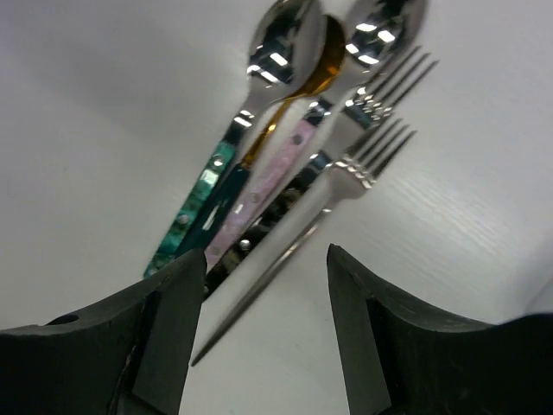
Relative to the gripper, the dark teal handle at (213,212) is on the left.
Compared with the fingertips, the spoon at (289,38) sits off to the side by 1.2 centimetres to the right.
In the gripper's forward direction, the gap from the tips to the spoon at (289,38) measures 11.7 centimetres.
